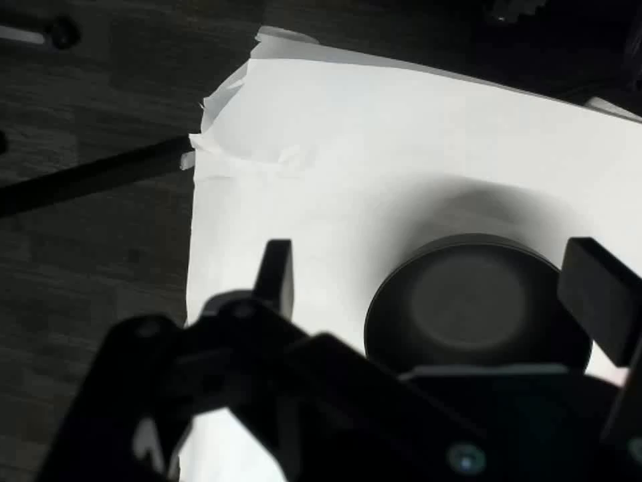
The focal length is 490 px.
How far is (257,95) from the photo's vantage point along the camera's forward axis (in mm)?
362

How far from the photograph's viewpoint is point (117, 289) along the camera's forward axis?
1.53m

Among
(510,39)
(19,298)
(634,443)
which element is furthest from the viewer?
(19,298)

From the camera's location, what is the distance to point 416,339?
0.45 m

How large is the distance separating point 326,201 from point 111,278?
4.155ft

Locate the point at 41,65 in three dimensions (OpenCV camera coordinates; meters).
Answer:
(-0.721, -0.452, 1.318)

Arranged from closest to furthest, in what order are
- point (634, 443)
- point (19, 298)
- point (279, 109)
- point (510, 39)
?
point (634, 443) → point (279, 109) → point (510, 39) → point (19, 298)

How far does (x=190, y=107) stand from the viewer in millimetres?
1267

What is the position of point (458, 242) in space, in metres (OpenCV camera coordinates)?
(0.107, 0.001, 0.377)

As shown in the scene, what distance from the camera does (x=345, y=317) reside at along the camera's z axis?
48.4cm

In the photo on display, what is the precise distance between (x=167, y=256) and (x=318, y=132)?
115.4 centimetres

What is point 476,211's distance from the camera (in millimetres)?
428

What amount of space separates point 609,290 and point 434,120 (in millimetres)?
288

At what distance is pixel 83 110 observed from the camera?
4.371 feet

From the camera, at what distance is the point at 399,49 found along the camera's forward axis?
1112 mm

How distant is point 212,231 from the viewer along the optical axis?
0.45 metres

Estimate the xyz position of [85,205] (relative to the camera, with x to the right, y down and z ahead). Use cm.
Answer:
(-67.7, -10.2, 146.3)

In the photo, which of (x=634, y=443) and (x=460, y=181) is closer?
(x=634, y=443)

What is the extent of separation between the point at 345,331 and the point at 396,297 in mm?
88

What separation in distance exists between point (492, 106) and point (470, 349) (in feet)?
0.71

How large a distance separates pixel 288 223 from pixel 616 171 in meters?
0.28

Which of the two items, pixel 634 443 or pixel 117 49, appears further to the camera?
pixel 117 49

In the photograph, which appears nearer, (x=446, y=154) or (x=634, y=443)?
(x=634, y=443)
